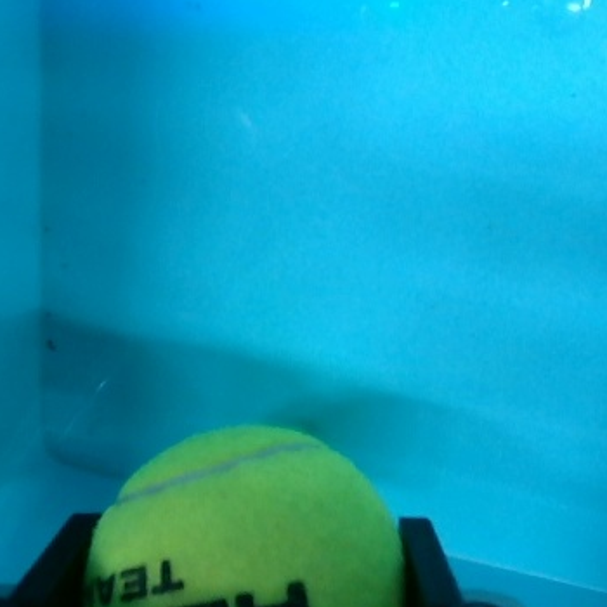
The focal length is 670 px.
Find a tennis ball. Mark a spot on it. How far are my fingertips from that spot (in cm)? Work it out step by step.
Where the fingertips would meet: pixel (255, 545), depth: about 16.4 cm
Tennis ball: pixel (243, 588), depth: about 11.8 cm
Ahead = object depth - fingertip depth = 11.8 - 16.4 = -4.6 cm
Right of the fingertips: about 0.1 cm
Down from the fingertips: about -0.9 cm
Distance = sqrt(ahead^2 + right^2 + down^2) = sqrt((-4.6)^2 + 0.1^2 + (-0.9)^2) = 4.7 cm
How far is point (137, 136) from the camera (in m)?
0.156
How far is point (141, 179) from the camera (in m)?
0.161
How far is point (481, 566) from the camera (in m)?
0.197
